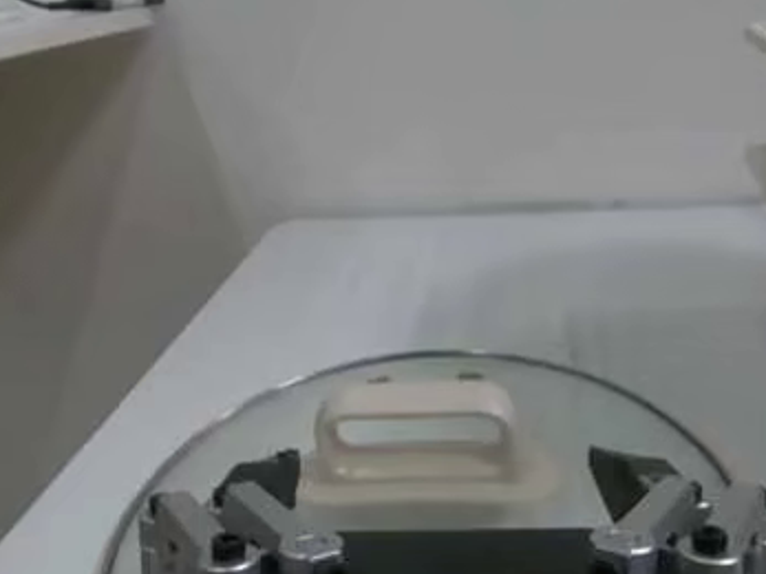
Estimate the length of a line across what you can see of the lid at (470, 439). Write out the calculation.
True span ≈ 26.8 cm
Edges: (185, 447), (690, 434)
Span in the image = √((690 - 185)² + (447 - 434)²) = 505 px
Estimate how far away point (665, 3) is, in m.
0.606
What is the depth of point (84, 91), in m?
0.704
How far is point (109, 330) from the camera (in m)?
0.814
